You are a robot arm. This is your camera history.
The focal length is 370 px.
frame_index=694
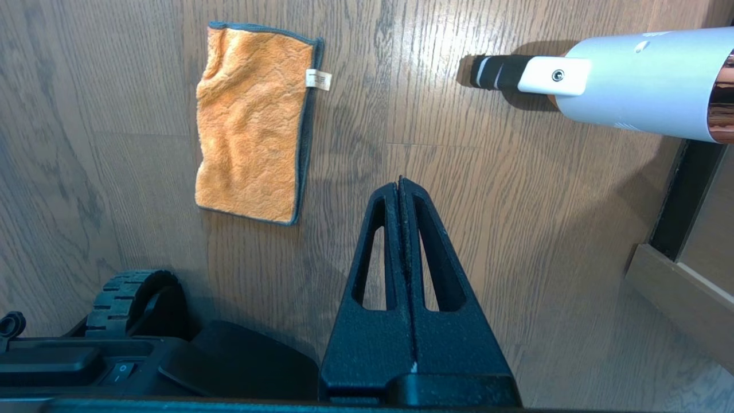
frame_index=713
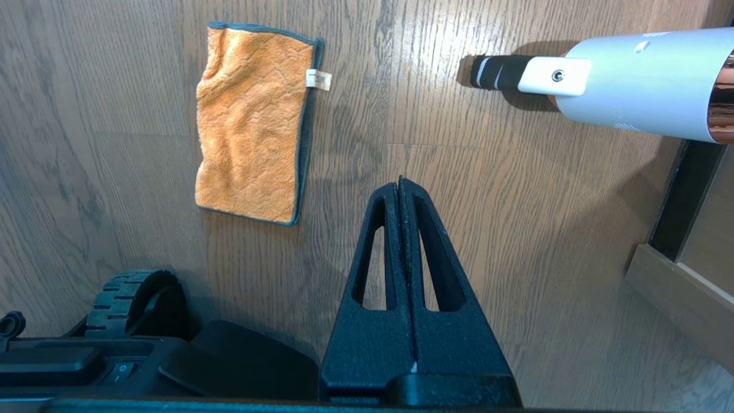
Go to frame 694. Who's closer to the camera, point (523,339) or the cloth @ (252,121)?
The cloth @ (252,121).
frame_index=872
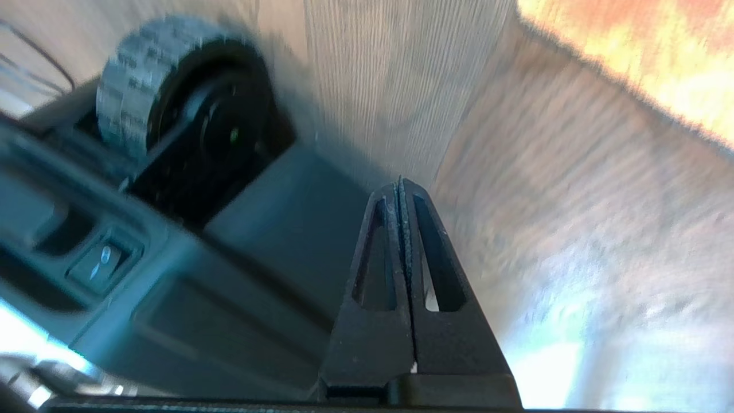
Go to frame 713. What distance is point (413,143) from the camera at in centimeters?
~46.6 centimetres.
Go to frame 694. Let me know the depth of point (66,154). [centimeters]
~48.7 centimetres.
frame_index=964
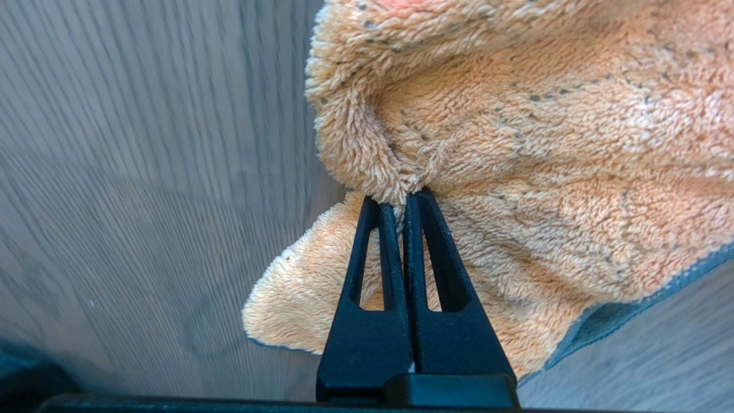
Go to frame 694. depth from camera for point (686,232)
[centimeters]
~45.8 centimetres.
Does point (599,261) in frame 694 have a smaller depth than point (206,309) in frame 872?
No.
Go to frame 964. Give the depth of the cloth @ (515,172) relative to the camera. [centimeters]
~11.2 centimetres.
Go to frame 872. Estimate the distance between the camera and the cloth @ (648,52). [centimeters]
~16.9 centimetres.
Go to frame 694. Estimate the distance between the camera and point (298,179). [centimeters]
~48.7 centimetres.
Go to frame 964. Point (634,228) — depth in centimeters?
~11.3 centimetres.
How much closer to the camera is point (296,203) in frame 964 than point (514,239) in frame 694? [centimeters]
35.3 centimetres.
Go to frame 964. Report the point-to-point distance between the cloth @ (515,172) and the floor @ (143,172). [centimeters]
~15.3 centimetres.
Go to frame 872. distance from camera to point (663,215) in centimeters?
~24.9 centimetres.
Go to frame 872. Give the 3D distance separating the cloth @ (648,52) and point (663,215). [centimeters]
~13.2 centimetres.
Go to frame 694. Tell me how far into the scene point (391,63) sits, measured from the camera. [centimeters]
~43.2 centimetres.
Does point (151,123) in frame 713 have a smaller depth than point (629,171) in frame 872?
No.
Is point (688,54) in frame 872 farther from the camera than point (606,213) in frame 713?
No.
